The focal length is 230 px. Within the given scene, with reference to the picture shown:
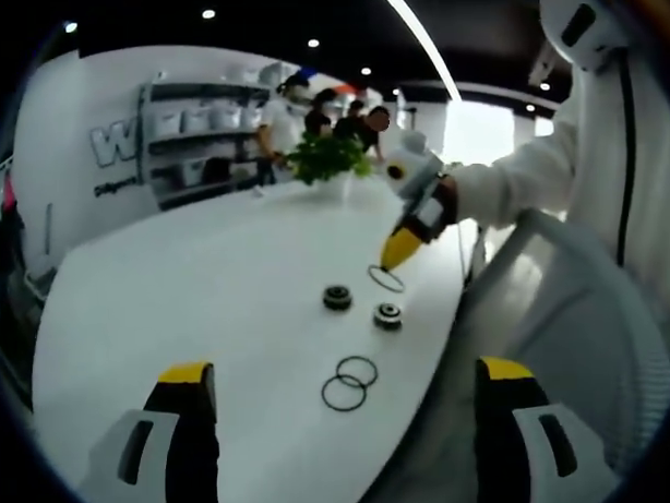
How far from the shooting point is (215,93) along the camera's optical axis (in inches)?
72.70

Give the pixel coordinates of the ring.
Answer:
(386, 277)

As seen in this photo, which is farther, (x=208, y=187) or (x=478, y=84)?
(x=478, y=84)

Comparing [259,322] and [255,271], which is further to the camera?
[255,271]

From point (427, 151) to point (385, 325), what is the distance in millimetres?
236

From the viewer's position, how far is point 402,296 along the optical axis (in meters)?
0.354

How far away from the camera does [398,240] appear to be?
24.3 centimetres

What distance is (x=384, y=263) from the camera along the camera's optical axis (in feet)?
0.809

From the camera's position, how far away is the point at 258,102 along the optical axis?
7.964 feet

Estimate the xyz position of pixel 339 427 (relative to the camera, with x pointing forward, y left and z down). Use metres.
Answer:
(0.164, -0.003, 0.156)

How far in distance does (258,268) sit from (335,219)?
0.356 meters

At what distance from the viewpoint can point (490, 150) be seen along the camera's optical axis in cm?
381.6

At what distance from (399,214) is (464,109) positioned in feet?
16.369

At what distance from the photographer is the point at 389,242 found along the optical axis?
0.254 m

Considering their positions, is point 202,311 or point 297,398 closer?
point 297,398

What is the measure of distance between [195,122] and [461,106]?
16.612ft

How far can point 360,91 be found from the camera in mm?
3840

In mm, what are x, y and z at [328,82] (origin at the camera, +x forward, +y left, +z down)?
(3289, 123, -2972)
